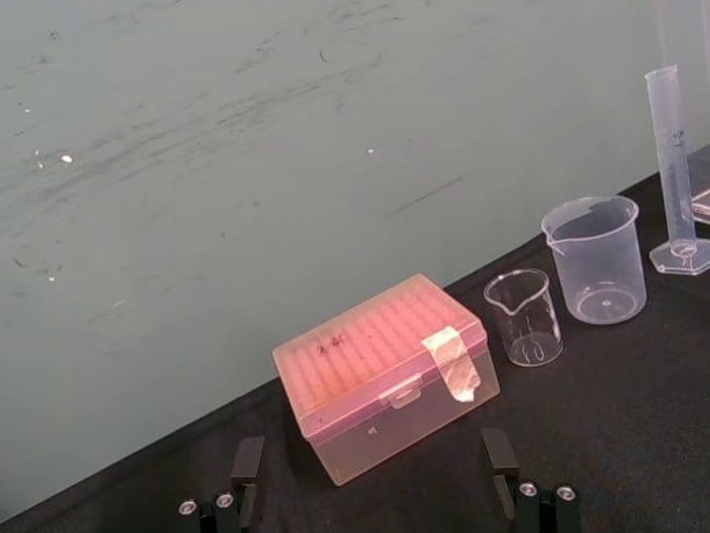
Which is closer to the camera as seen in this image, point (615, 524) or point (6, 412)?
point (615, 524)

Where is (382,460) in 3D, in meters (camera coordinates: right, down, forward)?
(0.017, 0.119, 0.335)

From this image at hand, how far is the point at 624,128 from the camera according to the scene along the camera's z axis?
0.75 meters

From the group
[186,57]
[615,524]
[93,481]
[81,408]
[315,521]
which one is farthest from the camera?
[81,408]

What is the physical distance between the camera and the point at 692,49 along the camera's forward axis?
32.3 centimetres

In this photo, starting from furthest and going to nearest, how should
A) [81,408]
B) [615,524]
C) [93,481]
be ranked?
[81,408] → [93,481] → [615,524]

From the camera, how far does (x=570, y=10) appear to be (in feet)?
2.18

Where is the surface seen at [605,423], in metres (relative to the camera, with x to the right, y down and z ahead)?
(0.130, 0.081, 0.281)

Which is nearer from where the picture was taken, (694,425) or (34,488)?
(694,425)

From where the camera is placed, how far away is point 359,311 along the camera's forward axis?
40.7 centimetres

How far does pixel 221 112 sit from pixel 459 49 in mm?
292

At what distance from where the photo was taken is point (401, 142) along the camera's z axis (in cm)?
65.8

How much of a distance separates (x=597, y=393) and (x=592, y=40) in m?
0.56

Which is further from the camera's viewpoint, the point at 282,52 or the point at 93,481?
the point at 282,52

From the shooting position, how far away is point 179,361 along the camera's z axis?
676mm

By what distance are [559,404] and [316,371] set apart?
0.15 m

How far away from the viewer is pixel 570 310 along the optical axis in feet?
1.20

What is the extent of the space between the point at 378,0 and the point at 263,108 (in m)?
0.18

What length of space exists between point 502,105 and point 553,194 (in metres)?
0.15

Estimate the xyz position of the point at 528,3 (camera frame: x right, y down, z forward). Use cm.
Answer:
(21.1, -32.1, 64.5)

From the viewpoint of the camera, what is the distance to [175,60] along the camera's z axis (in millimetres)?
561

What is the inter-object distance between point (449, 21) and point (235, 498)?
0.61m

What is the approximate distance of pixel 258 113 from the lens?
601 millimetres
